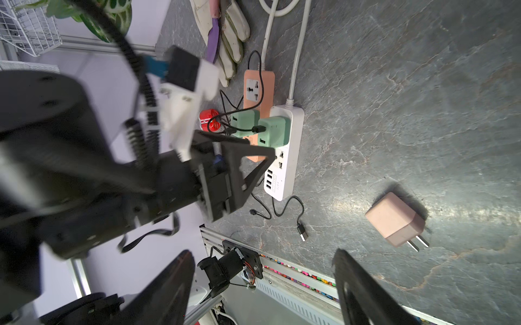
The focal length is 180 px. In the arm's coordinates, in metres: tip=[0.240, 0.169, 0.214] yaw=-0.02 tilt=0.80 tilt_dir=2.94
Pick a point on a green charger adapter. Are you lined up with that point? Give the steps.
Green charger adapter: pixel (273, 138)
Spot straight below the gripper: (379, 161)
Error right in the picture: about -0.120 m
Error up in the picture: about 0.019 m
Picture right, in the arm's axes = (cos(yaw), sin(yaw)) = (cos(-0.02), sin(-0.02)) = (1.000, -0.020)
Picture up, in the arm's axes = (-sin(yaw), cos(yaw)) = (0.020, 1.000)
Move = error right * picture right + error up * picture up = -0.120 * (1.000, -0.020) + 0.019 * (0.020, 1.000) = (-0.120, 0.021) m
Goal = tip + move = (0.240, 0.169) + (-0.120, 0.021) = (0.120, 0.190) m
Distance to move = sqrt((-0.120)^2 + 0.021^2) = 0.122 m
Lined up (within 0.02 m)? 0.122 >= 0.02, so no
